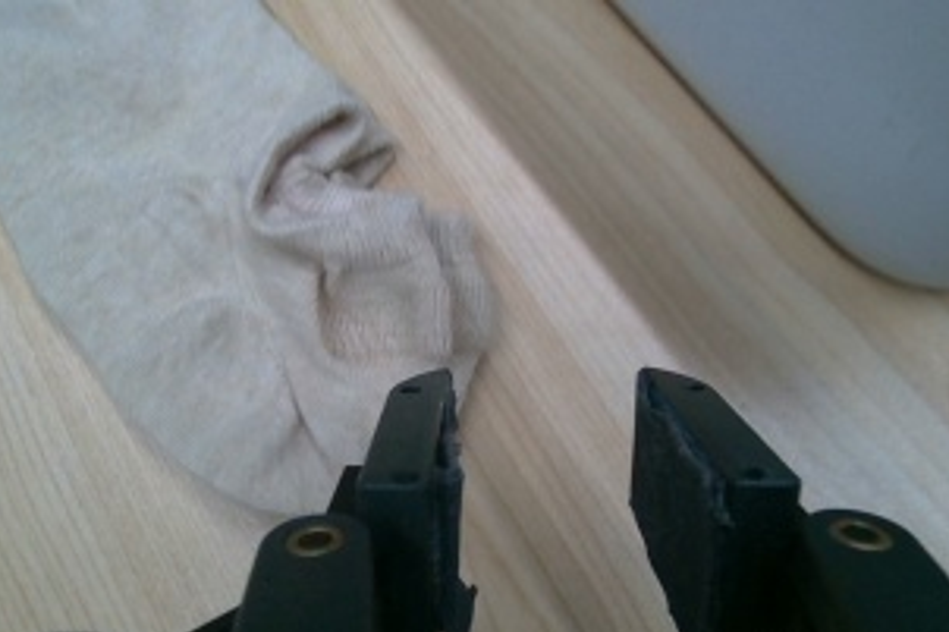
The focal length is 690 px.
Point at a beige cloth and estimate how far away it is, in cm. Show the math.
Location: (259, 290)
Edge pixels: (55, 316), (334, 81)
Size in the image = √((334 - 55)² + (316 - 81)²) = 365 px
Physical size ≈ 8.8 cm
Depth = focal length · physical size / size in the image = 690 · 8.8 / 365 = 16.6 cm
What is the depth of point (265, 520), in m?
0.145
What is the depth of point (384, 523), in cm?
7.2
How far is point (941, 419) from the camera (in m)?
0.145
